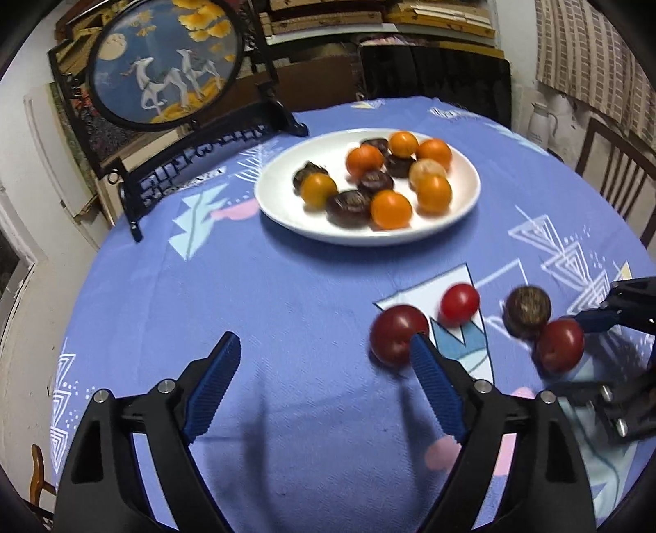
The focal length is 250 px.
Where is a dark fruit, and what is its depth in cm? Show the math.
Location: (395, 326)
Endpoints: (379, 360), (414, 307)
Size in the image = √((414 − 379)² + (360 − 307)²) = 64 px
True size ≈ 3.7 cm
Depth = focal length × true size ÷ size in the image = 250 × 3.7 ÷ 64 = 14.5 cm
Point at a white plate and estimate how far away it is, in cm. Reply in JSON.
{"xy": [326, 150], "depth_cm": 34.4}
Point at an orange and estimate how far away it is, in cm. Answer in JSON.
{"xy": [390, 208], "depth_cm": 20.1}
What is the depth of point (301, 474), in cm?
11.4
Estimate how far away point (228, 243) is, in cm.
26.6
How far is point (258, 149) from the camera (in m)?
0.464
